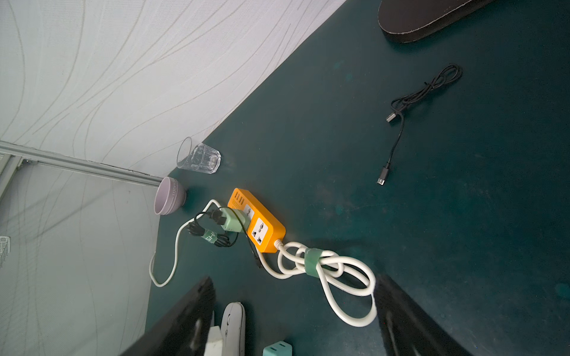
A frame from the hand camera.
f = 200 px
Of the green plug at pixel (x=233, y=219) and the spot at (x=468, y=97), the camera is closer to the spot at (x=468, y=97).
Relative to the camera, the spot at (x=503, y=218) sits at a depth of 18.7 cm.
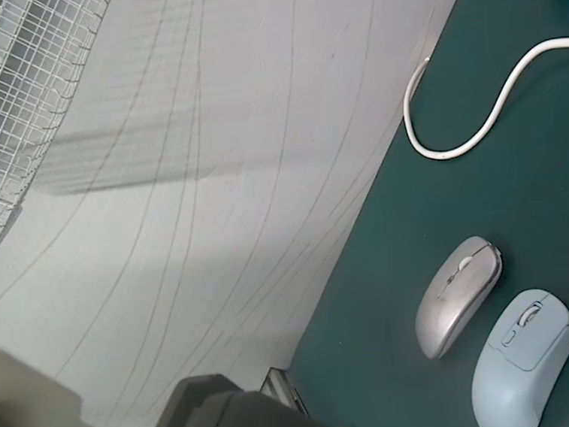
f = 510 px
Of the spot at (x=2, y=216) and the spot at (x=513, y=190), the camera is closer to the spot at (x=513, y=190).
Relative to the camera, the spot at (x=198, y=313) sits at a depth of 70.7 cm.
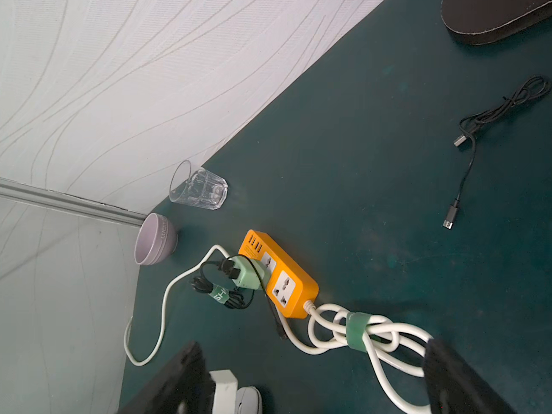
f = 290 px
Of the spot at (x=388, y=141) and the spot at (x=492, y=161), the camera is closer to the spot at (x=492, y=161).
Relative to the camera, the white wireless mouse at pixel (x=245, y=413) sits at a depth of 39.6 cm.
